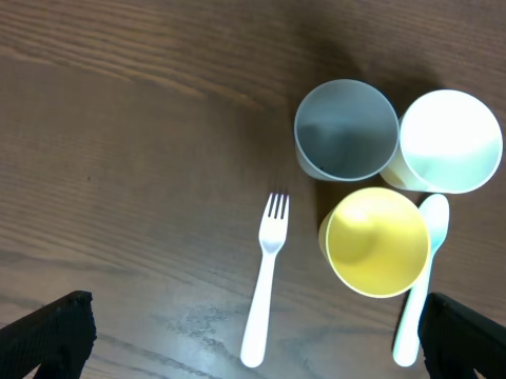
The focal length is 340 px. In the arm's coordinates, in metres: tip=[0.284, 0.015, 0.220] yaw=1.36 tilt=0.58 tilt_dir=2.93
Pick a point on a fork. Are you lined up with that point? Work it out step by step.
Fork: pixel (266, 278)
Going straight down, the gripper lands at: (250, 254)
Gap right in the picture: about 0.016 m
Gap up in the picture: about -0.022 m
Picture right, in the arm's axes = (cos(yaw), sin(yaw)) = (cos(1.36), sin(1.36)) = (0.209, 0.978)
Picture up, in the arm's axes = (-sin(yaw), cos(yaw)) = (-0.978, 0.209)
Move = gap right * picture right + gap up * picture up = 0.016 * (0.209, 0.978) + (-0.022) * (-0.978, 0.209) = (0.025, 0.011) m
Goal = tip + move = (0.284, 0.015) + (0.025, 0.011) = (0.309, 0.026) m
Distance to move = sqrt(0.025^2 + 0.011^2) = 0.027 m
Lined up (within 0.02 m)? 0.027 >= 0.02, so no
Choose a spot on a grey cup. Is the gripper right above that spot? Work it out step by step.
Grey cup: pixel (345, 131)
Going straight down, the gripper lands at: (250, 254)
Gap right in the picture: about 0.088 m
Gap up in the picture: about 0.117 m
Picture right, in the arm's axes = (cos(yaw), sin(yaw)) = (cos(1.36), sin(1.36)) = (0.209, 0.978)
Picture up, in the arm's axes = (-sin(yaw), cos(yaw)) = (-0.978, 0.209)
Move = gap right * picture right + gap up * picture up = 0.088 * (0.209, 0.978) + 0.117 * (-0.978, 0.209) = (-0.096, 0.111) m
Goal = tip + move = (0.284, 0.015) + (-0.096, 0.111) = (0.188, 0.126) m
Distance to move = sqrt((-0.096)^2 + 0.111^2) = 0.147 m
Lined up (within 0.02 m)? 0.147 >= 0.02, so no
